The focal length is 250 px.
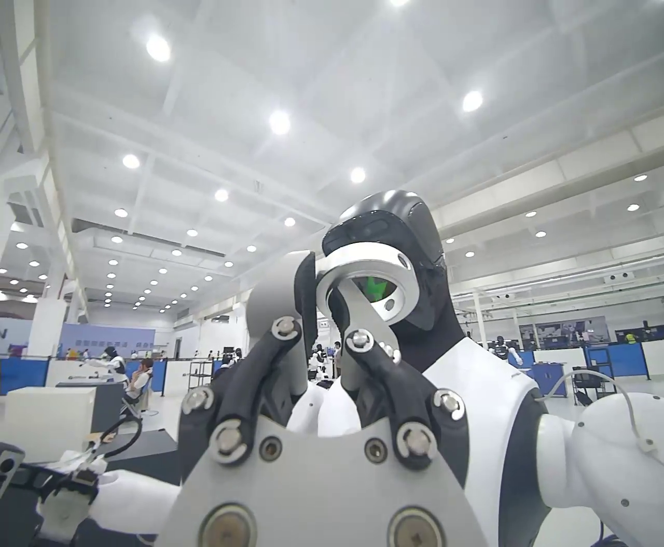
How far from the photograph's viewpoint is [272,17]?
7.104ft

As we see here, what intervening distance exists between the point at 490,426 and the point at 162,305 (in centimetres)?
833.9

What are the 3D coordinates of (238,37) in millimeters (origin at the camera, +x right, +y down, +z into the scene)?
(-843, -2367, 2298)

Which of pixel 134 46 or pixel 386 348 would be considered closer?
pixel 386 348

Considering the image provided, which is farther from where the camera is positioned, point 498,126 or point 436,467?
point 498,126

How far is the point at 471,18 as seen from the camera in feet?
6.923

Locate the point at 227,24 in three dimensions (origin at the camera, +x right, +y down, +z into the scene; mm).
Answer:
(-914, -2418, 2193)

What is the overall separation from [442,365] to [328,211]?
4594 millimetres

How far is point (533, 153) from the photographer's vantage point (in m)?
3.410

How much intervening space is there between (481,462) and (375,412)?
252 mm

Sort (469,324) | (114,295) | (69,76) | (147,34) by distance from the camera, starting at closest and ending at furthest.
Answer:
(147,34) → (69,76) → (469,324) → (114,295)

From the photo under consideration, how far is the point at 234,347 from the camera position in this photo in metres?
6.429

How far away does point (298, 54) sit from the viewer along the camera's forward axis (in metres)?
2.456

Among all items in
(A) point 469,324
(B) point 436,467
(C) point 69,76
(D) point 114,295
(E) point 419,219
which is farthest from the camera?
(D) point 114,295

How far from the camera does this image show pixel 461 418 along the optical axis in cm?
6.9

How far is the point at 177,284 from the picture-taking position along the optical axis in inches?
270.02

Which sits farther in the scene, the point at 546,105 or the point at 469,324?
the point at 469,324

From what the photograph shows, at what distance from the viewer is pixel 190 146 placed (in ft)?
11.088

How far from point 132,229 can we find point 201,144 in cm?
307.1

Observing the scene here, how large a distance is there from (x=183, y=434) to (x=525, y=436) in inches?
13.00

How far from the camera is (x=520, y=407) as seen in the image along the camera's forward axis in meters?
0.259

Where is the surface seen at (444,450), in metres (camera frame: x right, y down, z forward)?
(0.032, 0.046, 0.063)

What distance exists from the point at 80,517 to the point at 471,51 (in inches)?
150.66
